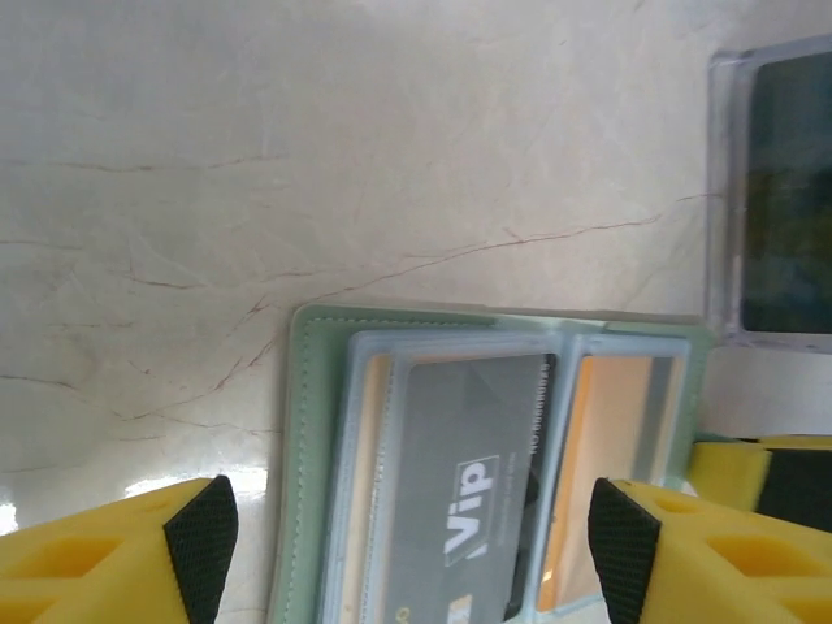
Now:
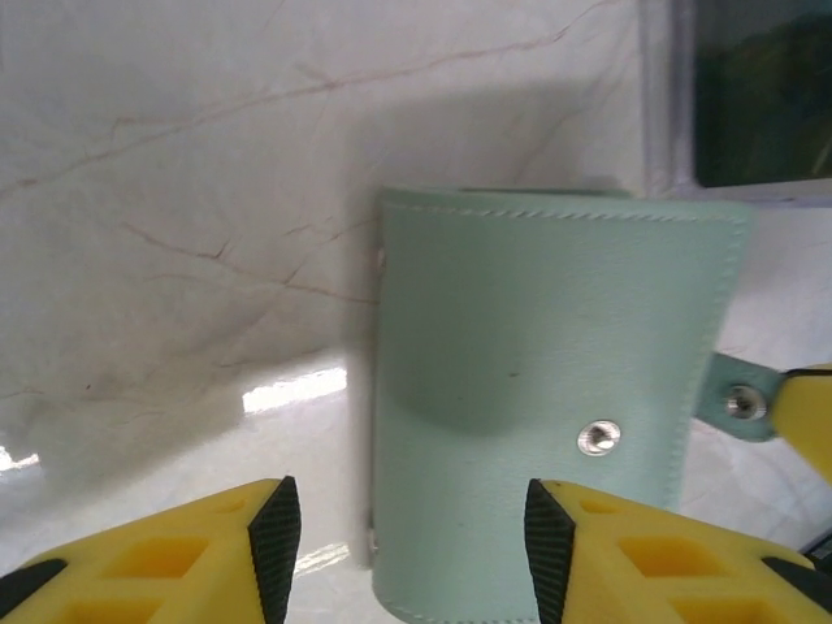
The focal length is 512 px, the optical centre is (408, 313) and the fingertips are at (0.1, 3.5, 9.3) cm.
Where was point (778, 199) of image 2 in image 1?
[802, 345]
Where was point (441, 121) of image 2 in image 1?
[580, 269]
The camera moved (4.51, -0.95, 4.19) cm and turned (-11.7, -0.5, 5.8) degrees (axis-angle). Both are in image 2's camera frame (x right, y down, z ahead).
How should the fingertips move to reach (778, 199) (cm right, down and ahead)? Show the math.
In image 1: (802, 345)
Lens distortion: too large to triangulate
Depth by eye ≈ 14.2 cm
Right of the camera = (x - centre x) × depth / focal length = (778 - 408) × 14.2 / 512 = 10.3 cm
Down from the camera = (y - centre y) × depth / focal length = (199 - 313) × 14.2 / 512 = -3.2 cm
From the fingertips = (right, down, depth) - fingertips = (10.3, -3.2, 14.2) - (0.1, 3.5, 9.3) = (10.2, -6.7, 4.9) cm
Between the fingers? no
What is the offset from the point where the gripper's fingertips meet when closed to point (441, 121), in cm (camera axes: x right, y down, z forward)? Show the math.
In image 1: (580, 269)
Lens distortion: small
Corrected for the turn = (580, 269) rotated by (11.7, 0.5, -5.8) degrees = (582, 142)
Disparity in x = 582 - 441 = 141 px
Pixels from centre = 582 - 408 = 174 px
Depth = (focal length × move right - pixels from centre × move ahead) / disparity = (512 × 4.51 - 174 × 4.19) / 141 = (2309.12 - 729.06) / 141 = 1580.06 / 141 = 11.2 cm
Right of the camera = (x - centre x) × depth / focal length = (441 - 408) × 11.2 / 512 = 0.7 cm
Down from the camera = (y - centre y) × depth / focal length = (121 - 313) × 11.2 / 512 = -4.2 cm
From the fingertips = (right, down, depth) - fingertips = (0.7, -4.2, 11.2) - (0.1, 3.5, 9.3) = (0.6, -7.7, 1.9) cm
Between the fingers? no
